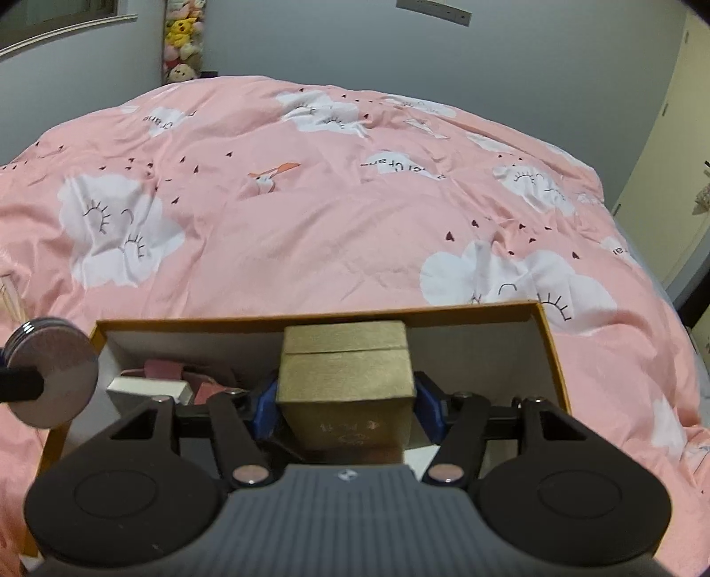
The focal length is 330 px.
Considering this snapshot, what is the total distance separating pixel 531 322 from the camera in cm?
15.0

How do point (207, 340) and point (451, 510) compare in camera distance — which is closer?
point (451, 510)

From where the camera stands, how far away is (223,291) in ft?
1.029

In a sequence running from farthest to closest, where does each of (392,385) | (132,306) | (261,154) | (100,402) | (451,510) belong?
(261,154) > (132,306) > (100,402) > (392,385) > (451,510)

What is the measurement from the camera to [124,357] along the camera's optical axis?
22.3 cm

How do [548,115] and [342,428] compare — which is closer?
[342,428]

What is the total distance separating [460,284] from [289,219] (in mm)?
200

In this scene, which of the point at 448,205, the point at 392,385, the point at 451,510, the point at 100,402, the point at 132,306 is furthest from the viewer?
the point at 448,205

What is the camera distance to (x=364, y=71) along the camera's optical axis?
1664mm

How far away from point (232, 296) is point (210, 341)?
124mm

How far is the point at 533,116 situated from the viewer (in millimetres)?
1633

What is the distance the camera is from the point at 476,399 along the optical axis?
3.73 inches

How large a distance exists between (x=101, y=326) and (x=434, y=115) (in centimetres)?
109.8

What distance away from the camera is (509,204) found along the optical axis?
1.824ft

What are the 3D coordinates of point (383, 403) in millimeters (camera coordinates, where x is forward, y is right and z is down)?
(118, 13, 38)

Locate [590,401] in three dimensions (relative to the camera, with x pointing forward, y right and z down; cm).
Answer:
(19.3, 18.2, 7.8)

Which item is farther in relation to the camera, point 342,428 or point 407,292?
point 407,292

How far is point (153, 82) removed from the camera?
1.571 meters

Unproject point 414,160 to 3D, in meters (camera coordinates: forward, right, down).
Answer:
(0.629, 0.134, -0.283)

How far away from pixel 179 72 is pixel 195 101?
1520 millimetres

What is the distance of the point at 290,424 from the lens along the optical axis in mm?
125

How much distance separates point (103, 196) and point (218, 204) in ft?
0.608

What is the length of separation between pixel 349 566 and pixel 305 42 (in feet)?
7.288
